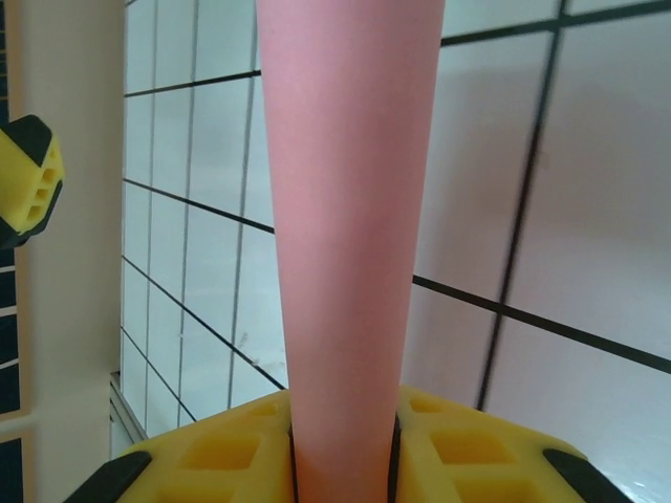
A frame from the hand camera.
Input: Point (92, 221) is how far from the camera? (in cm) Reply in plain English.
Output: Approximately 53.9 cm.
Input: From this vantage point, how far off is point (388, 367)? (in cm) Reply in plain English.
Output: Its depth is about 6.0 cm.
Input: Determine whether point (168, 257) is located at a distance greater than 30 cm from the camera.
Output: Yep
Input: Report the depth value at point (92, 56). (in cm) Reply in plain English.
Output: 50.0 cm.
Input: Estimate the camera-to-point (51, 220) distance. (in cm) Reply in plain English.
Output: Roughly 51.3 cm from the viewpoint.
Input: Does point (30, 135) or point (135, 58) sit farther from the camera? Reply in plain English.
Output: Point (135, 58) is further away.
